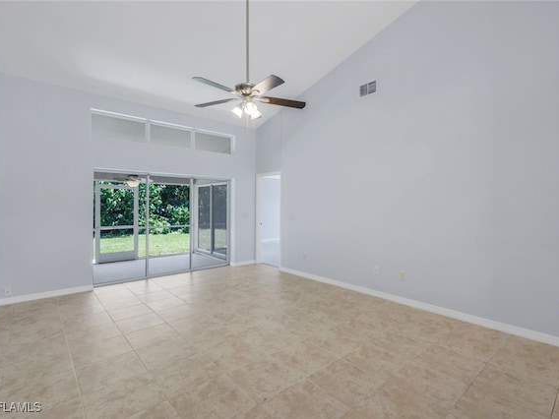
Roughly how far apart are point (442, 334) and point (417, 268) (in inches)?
42.6

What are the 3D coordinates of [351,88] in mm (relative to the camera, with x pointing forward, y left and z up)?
(4971, -1323, 2210)

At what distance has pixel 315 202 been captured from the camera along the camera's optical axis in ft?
18.7

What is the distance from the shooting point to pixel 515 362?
263 cm

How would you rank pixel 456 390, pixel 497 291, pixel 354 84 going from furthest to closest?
pixel 354 84, pixel 497 291, pixel 456 390

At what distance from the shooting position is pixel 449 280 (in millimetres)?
3768

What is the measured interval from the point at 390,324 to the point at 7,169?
19.6 feet

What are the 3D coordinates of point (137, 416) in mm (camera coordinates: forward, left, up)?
(1997, 1009, -1476)

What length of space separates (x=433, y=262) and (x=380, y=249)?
839 mm

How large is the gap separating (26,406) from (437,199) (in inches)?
189

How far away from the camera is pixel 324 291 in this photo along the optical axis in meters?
4.90

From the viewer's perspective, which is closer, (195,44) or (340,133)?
(195,44)

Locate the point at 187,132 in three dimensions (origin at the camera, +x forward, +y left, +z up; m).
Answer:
(6.19, 2.03, 1.72)

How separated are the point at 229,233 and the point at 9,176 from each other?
13.3 ft

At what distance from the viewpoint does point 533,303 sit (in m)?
3.11

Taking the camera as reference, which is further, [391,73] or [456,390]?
[391,73]

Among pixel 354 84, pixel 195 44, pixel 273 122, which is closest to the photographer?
pixel 195 44

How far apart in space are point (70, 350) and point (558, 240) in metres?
5.41

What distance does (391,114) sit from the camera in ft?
14.4

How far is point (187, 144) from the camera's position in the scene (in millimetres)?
6174

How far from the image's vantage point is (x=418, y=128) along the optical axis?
13.3 feet

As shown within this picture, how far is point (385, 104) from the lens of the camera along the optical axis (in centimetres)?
448

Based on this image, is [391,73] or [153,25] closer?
[153,25]
